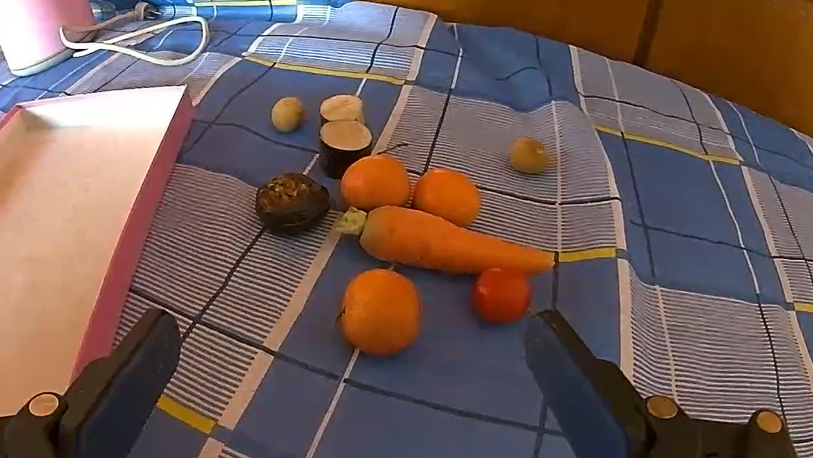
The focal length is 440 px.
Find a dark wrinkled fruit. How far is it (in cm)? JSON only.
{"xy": [291, 201], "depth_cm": 25.1}
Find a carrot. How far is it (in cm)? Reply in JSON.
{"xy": [395, 234], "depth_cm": 23.0}
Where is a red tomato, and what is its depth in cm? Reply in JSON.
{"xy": [503, 292], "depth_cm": 20.3}
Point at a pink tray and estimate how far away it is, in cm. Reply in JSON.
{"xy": [43, 221], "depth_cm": 25.7}
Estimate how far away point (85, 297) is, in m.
0.21
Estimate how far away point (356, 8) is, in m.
0.49
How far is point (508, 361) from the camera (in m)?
0.19
